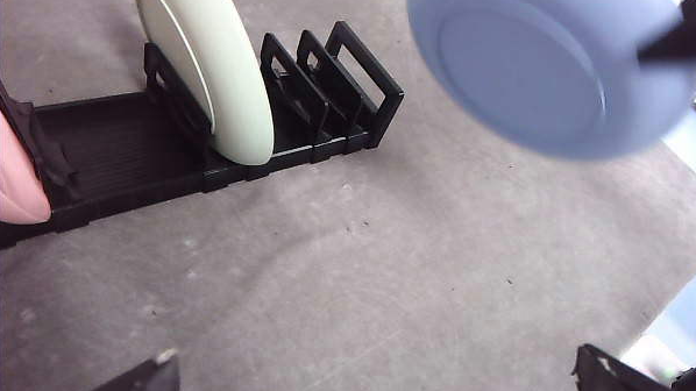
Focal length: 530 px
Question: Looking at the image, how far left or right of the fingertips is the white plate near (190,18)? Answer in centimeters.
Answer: Best guess: 12.4 cm left.

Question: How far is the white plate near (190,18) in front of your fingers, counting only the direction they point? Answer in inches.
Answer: Around 10.6 in forward.

